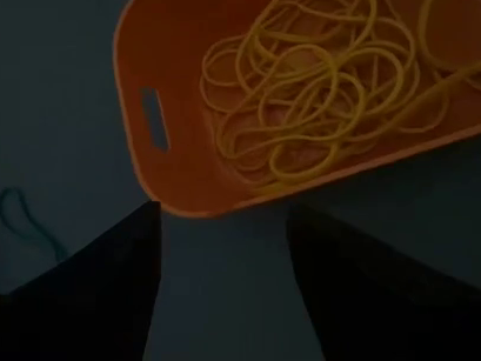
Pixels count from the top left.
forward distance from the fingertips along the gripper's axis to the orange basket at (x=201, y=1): 9.1 cm.
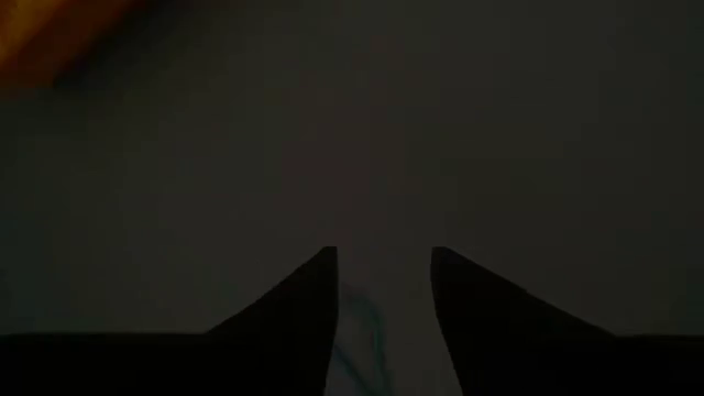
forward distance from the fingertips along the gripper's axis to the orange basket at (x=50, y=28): 4.8 cm.
